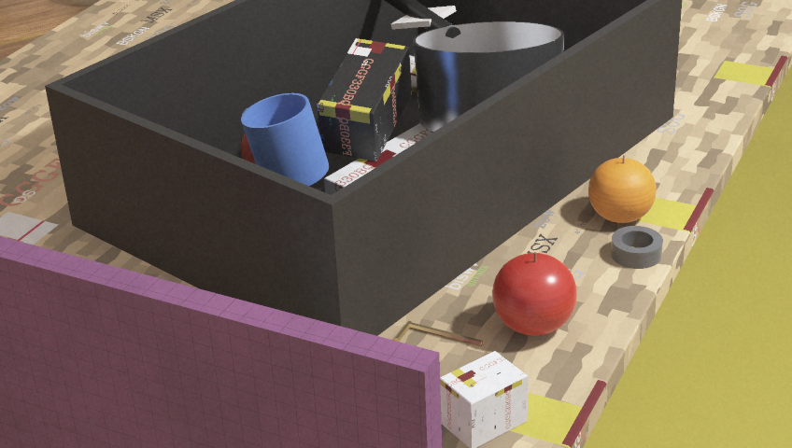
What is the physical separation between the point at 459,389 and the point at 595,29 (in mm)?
660

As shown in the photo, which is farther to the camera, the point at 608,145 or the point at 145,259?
the point at 608,145

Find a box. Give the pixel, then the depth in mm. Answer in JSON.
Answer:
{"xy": [365, 99], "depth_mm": 1457}

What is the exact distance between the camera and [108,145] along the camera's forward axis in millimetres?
1358

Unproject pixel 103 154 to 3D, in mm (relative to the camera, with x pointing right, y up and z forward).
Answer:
(-298, 71, 1373)

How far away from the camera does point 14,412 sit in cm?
96.2

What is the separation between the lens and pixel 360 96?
4.794 feet

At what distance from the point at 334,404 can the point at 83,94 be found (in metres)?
0.671

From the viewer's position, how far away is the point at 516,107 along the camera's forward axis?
1.349 m

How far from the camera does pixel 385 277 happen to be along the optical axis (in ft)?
4.148

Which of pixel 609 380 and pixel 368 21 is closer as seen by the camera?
pixel 609 380

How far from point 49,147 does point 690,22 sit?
0.882 metres

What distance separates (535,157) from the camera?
1.410m

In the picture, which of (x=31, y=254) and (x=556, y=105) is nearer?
(x=31, y=254)

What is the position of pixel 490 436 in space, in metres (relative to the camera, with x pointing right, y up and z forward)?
(0.081, -0.181, 1.150)

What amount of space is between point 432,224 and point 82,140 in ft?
1.242

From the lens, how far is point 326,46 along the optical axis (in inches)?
66.82

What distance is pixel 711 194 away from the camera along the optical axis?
4.868ft
